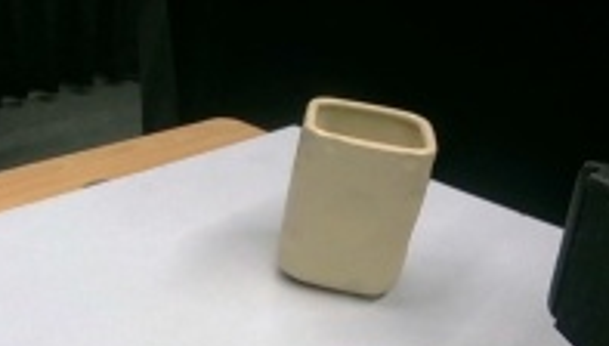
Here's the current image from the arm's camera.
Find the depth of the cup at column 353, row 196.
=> around 41.9 centimetres
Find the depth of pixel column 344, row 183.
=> around 41.6 centimetres
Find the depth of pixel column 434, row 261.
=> around 51.9 centimetres
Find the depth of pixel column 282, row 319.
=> around 41.1 centimetres
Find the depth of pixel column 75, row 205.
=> around 50.3 centimetres
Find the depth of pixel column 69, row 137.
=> around 228.3 centimetres
